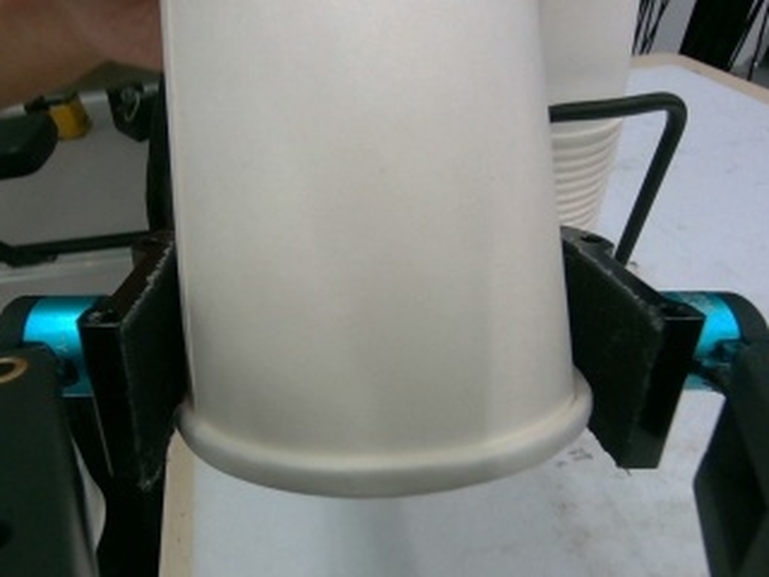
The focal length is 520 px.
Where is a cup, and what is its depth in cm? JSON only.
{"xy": [361, 229], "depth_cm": 7.3}
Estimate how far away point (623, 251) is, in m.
0.234
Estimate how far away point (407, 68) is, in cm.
7.1
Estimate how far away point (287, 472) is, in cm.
7.5
